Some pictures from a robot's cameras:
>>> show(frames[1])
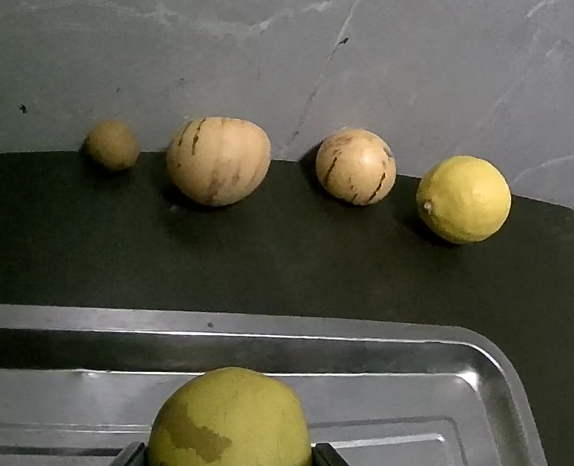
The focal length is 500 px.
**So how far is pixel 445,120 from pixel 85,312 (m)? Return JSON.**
{"value_m": 0.283}

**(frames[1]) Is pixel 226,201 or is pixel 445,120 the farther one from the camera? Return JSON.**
{"value": "pixel 445,120"}

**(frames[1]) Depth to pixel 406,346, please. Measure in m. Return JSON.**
{"value_m": 0.226}

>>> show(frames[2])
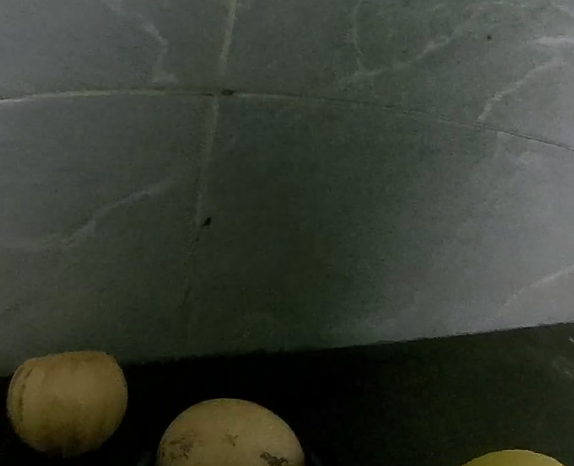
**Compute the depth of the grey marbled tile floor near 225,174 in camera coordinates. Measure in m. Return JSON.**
{"value_m": 0.173}

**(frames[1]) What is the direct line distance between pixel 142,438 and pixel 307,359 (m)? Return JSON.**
{"value_m": 0.079}

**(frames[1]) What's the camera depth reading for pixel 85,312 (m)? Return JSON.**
{"value_m": 0.177}

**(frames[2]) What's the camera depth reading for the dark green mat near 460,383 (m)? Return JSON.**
{"value_m": 0.247}

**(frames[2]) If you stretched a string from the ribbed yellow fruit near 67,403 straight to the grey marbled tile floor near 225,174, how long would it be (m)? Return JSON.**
{"value_m": 0.097}

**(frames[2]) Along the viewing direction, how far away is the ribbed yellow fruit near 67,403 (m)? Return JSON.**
{"value_m": 0.153}

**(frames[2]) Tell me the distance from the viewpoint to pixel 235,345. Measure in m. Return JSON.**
{"value_m": 0.230}

